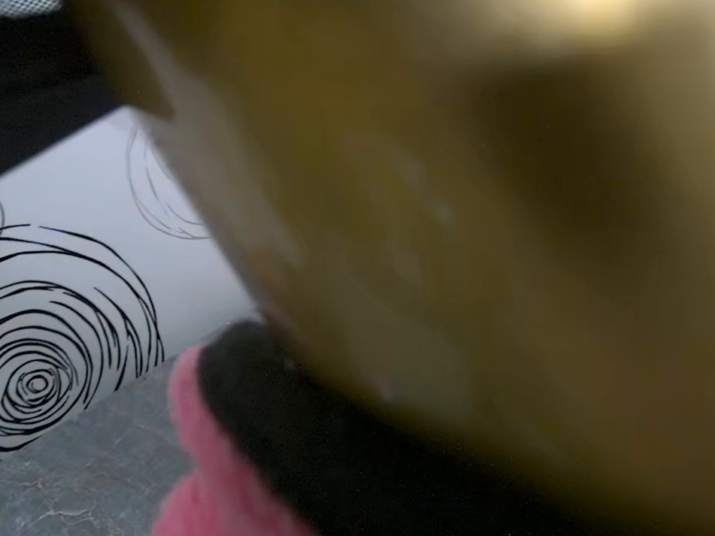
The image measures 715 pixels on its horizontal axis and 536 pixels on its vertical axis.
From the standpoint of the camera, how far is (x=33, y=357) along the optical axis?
1.768 feet

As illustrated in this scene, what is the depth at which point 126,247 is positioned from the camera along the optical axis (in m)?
0.598

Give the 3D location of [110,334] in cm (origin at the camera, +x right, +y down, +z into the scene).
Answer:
(-30.3, 7.6, 59.8)

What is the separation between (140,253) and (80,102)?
1.935ft

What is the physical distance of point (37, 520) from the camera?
399 millimetres

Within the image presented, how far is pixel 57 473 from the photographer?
0.441 meters

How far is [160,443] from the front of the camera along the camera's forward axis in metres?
0.457

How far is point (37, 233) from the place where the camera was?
525mm

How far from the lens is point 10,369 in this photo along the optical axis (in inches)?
20.61

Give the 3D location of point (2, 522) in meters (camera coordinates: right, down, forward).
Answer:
(-0.295, 0.197, 0.402)

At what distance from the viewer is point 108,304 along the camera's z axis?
1.941 feet

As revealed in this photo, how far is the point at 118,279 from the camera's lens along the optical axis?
0.596 metres

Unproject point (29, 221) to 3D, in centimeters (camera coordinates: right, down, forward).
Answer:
(-35.1, -4.7, 51.8)
